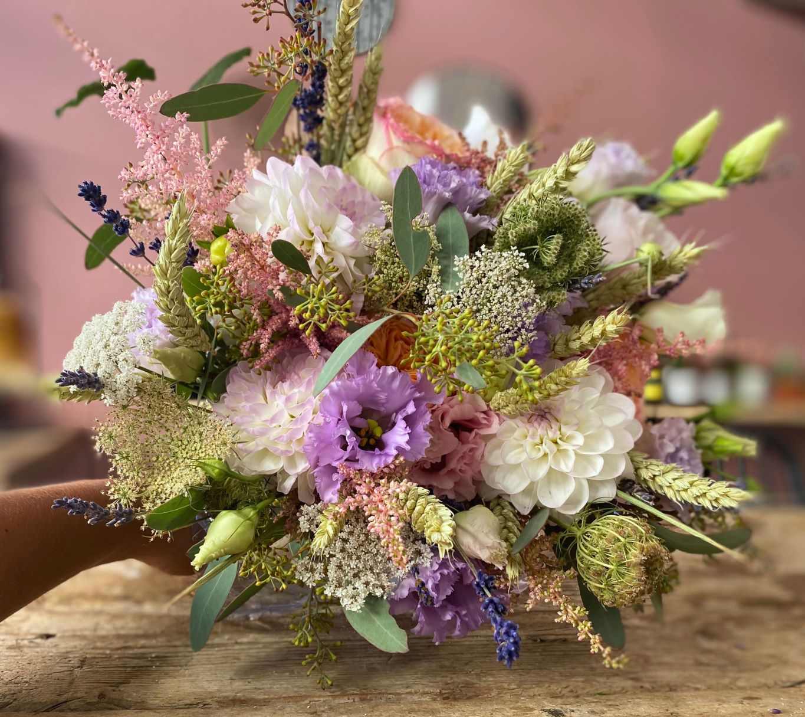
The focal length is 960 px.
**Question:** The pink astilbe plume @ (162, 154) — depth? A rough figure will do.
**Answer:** I'd say 52 cm.

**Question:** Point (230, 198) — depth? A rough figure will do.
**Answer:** I'd say 53 cm.

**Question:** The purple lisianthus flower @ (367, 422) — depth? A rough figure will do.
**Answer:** I'd say 52 cm.

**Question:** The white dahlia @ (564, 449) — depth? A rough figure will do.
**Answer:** I'd say 52 cm.

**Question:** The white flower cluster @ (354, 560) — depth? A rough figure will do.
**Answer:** I'd say 51 cm.

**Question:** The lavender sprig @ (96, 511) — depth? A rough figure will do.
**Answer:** I'd say 49 cm.

